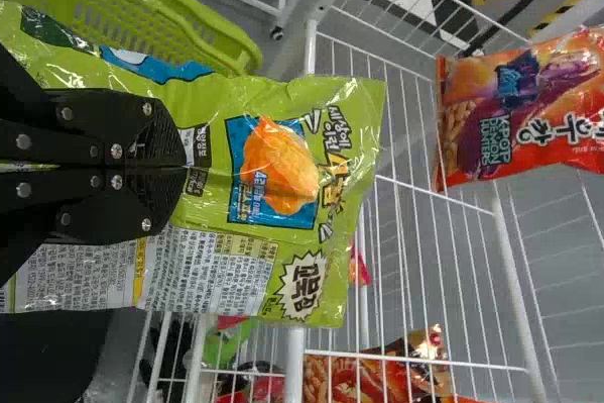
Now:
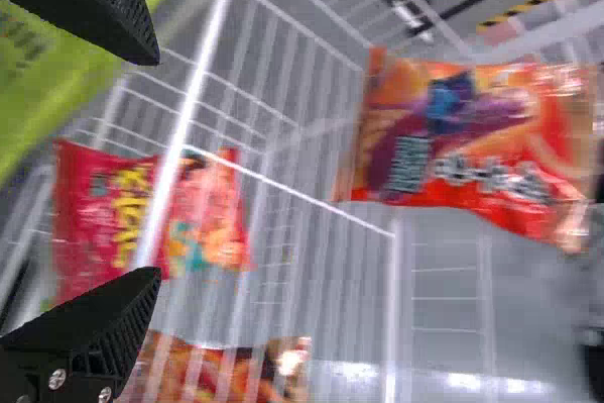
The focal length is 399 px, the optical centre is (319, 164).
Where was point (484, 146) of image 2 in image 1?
[560, 107]
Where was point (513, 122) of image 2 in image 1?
[583, 79]
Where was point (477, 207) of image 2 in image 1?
[569, 159]
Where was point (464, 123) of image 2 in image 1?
[536, 93]
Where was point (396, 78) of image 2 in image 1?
[464, 75]
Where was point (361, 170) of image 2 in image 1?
[453, 158]
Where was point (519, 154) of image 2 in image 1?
[595, 104]
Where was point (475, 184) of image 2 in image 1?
[561, 139]
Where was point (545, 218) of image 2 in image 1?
out of view
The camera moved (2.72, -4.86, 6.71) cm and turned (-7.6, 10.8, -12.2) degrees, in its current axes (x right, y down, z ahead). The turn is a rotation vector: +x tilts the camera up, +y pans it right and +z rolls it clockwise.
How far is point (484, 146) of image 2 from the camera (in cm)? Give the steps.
Same point in image 1: (560, 107)
Lens distortion: small
Without the rotation = (560, 107) rotated by (7.6, -10.8, 12.2) degrees = (482, 101)
Shift in y = 101 - 146 = -45 px
Pixels from centre = 101 - 164 = -63 px
Depth = (focal length · move down - pixels from centre · move ahead) / shift = (399 · (-4.86) - (-63) · 6.71) / (-45) = (-1939.14 - (-422.73)) / (-45) = -1516.41 / (-45) = 33.7 cm
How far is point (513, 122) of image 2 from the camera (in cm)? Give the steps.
Same point in image 1: (583, 79)
Lens distortion: small
Without the rotation = (583, 79) rotated by (7.6, -10.8, 12.2) degrees = (507, 81)
Shift in y = 81 - 122 = -41 px
Pixels from centre = 81 - 164 = -83 px
Depth = (focal length · move down - pixels from centre · move ahead) / shift = (399 · (-4.86) - (-83) · 6.71) / (-41) = (-1939.14 - (-556.93)) / (-41) = -1382.21 / (-41) = 33.7 cm
